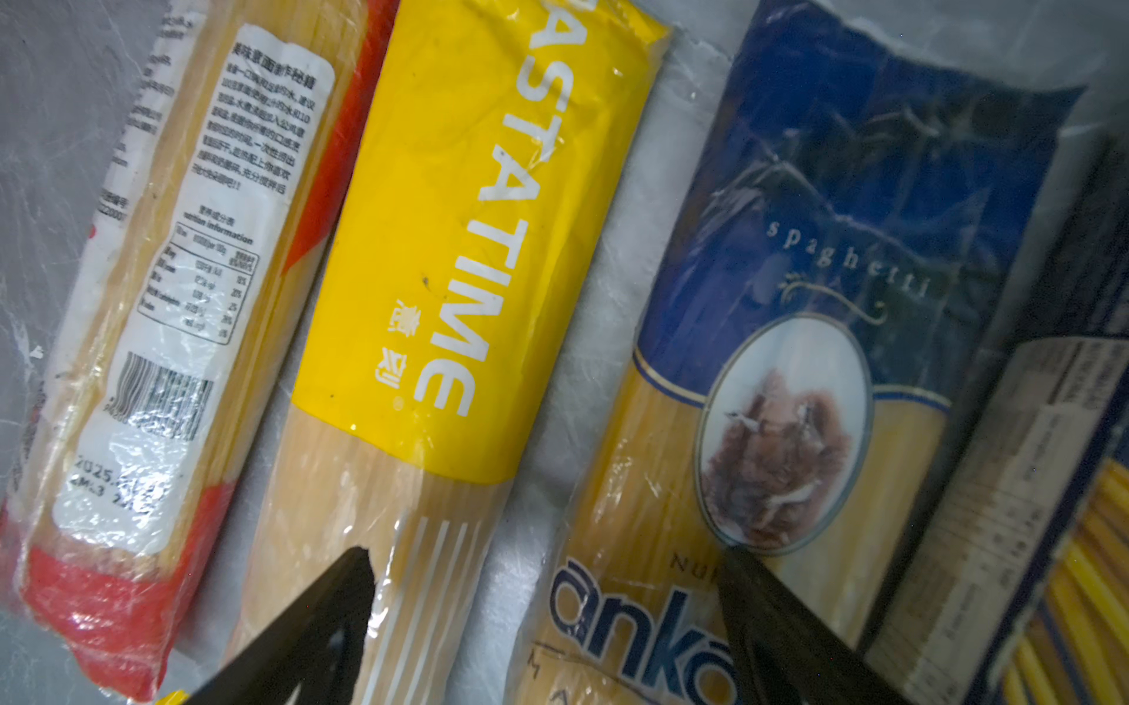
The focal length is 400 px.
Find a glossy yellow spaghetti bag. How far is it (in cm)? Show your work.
Position in the image: (515, 84)
Edges: (317, 303), (551, 368)
Size in the image = sqrt((551 - 317)^2 + (368 - 303)^2) = 243 px
Actual size ≈ 7.3 cm
Distance = focal length * actual size / size in the image = 400 * 7.3 / 243 = 12.0 cm
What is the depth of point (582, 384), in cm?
13.3
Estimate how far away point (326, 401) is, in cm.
11.5
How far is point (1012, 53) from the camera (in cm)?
11.5
